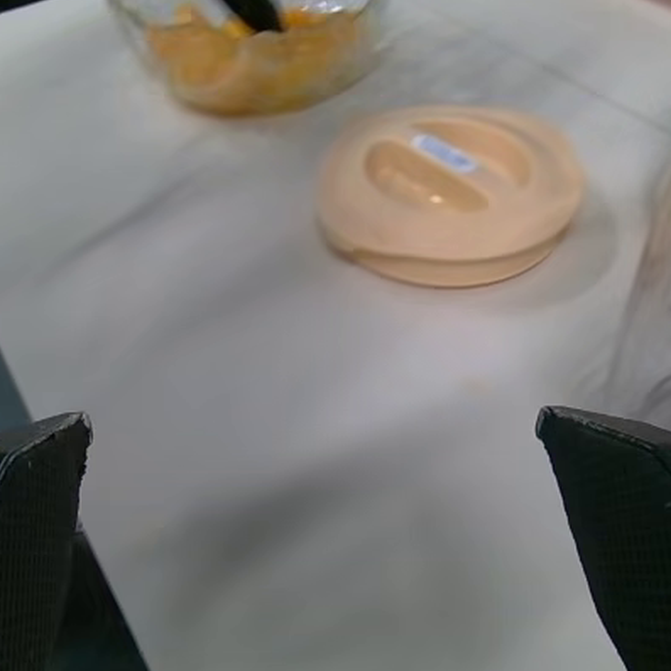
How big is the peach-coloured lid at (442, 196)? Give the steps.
Physical span ≈ 13.0 cm
Edges: (320, 196), (582, 196)
Span in the image = 582 − 320 = 262 px
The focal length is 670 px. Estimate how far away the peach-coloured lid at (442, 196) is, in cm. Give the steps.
Distance = focal length × physical span / span in the image = 670 × 13.0 / 262 = 33.2 cm
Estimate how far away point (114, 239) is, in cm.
37.2
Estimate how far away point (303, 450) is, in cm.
27.4
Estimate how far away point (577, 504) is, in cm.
9.2
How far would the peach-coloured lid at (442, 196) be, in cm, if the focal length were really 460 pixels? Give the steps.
Distance = focal length × physical span / span in the image = 460 × 13.0 / 262 = 22.8 cm
